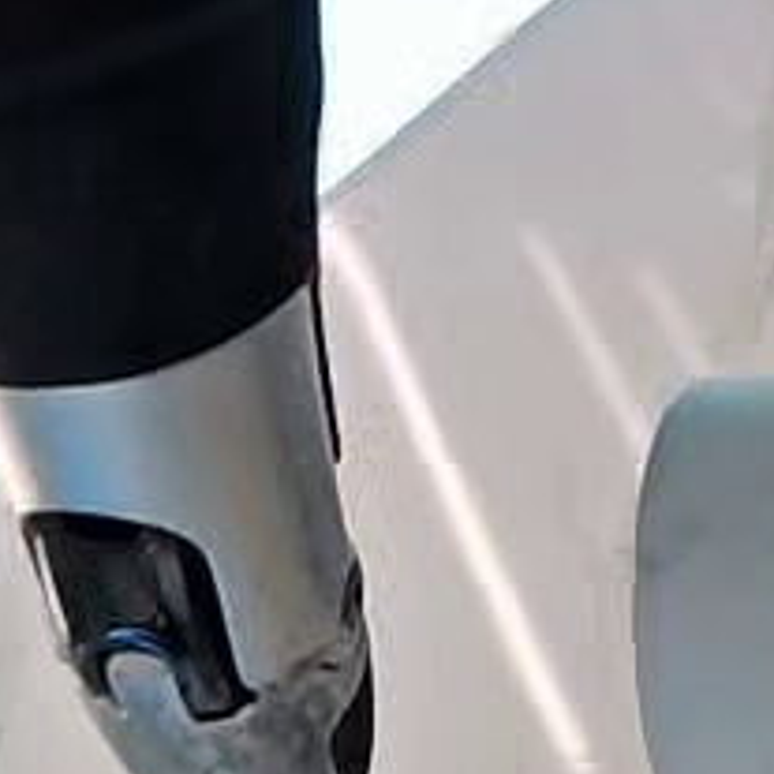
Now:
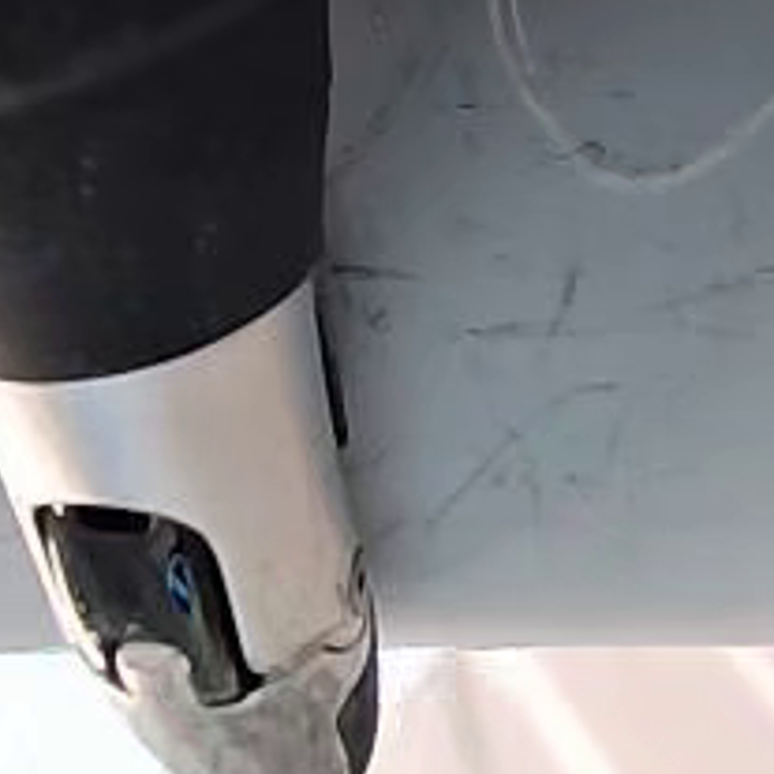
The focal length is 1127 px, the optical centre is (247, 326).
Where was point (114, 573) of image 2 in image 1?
on the gripper
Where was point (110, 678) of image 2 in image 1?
on the gripper
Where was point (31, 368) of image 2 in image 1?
on the gripper
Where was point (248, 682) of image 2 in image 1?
on the gripper
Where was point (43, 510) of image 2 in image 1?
on the gripper
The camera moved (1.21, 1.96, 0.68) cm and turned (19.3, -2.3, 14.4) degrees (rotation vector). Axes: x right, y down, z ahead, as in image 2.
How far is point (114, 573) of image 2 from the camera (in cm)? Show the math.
Same point in image 1: it moves with the camera, so can't triangulate
Estimated depth ~ 7.2 cm
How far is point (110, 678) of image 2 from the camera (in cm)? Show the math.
Same point in image 1: it moves with the camera, so can't triangulate
Estimated depth ~ 8.1 cm
